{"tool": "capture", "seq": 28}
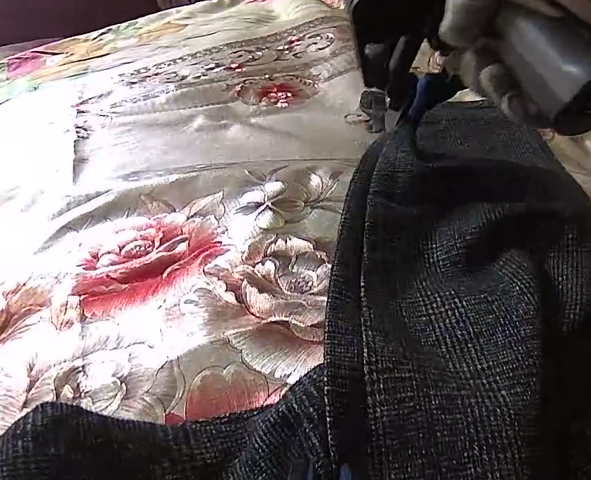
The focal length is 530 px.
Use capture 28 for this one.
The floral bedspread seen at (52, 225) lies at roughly 34.8 centimeters from the camera.
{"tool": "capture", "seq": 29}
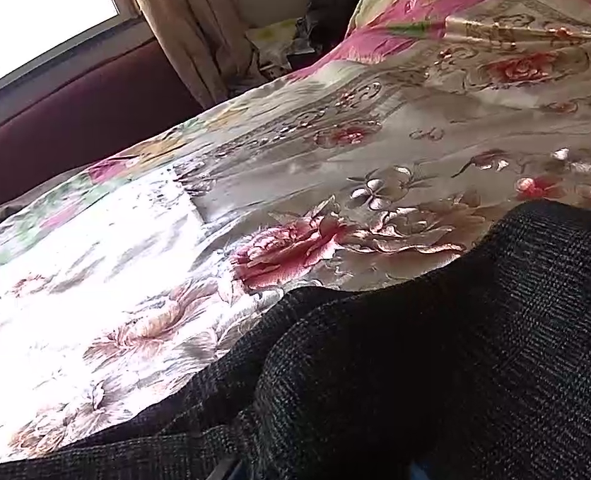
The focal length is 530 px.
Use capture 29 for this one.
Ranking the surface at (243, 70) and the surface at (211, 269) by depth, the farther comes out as the surface at (243, 70).
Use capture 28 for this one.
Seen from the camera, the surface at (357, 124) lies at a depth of 44.1 centimeters.
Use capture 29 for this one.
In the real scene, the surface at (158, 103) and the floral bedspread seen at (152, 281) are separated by 177.9 centimeters, point to point.
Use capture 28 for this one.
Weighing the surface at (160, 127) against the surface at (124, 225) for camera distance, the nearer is the surface at (124, 225).
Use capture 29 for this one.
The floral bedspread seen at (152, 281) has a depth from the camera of 43.2 centimeters.
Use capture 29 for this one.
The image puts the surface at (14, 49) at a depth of 199.5 centimeters.
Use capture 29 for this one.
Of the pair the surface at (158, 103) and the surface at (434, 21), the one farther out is the surface at (158, 103).
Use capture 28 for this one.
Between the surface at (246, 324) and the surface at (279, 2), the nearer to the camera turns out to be the surface at (246, 324).
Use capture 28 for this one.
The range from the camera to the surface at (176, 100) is 52.8 centimeters.
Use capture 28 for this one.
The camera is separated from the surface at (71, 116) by 52.9 centimeters.
